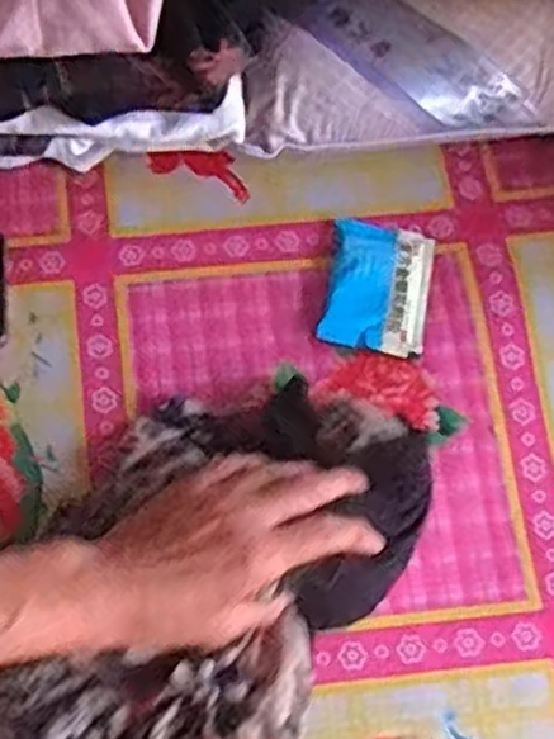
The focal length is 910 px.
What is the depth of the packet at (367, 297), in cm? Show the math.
Endpoints: (389, 227), (367, 351)
Actual span ≈ 7.8 cm
Apparent span = sqrt((389 - 367)^2 + (351 - 227)^2) = 126 px
Distance = focal length * actual span / apparent span = 910 * 7.8 / 126 = 56.3 cm
